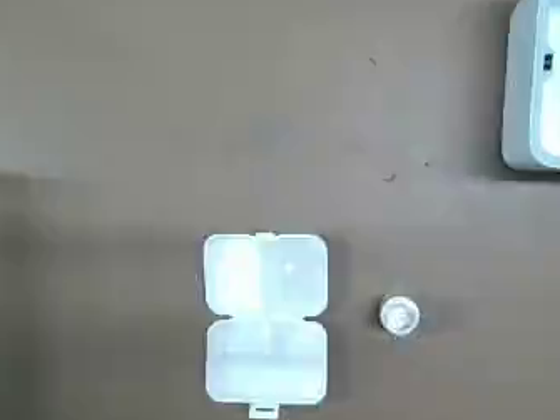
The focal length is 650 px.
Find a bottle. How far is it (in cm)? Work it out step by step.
Pixel: (397, 313)
Endpoints: (376, 316), (422, 316)
Apparent size = 422 - 376 = 46 px
Physical size ≈ 3.9 cm
Distance from the camera = focal length × physical size / apparent size = 650 × 3.9 / 46 = 55.1 cm
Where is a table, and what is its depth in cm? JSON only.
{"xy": [45, 39], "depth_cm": 57.2}
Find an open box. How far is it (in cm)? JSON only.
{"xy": [268, 320], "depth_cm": 58.7}
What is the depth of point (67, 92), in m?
0.578
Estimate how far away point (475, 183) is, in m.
0.578
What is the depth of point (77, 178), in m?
0.589
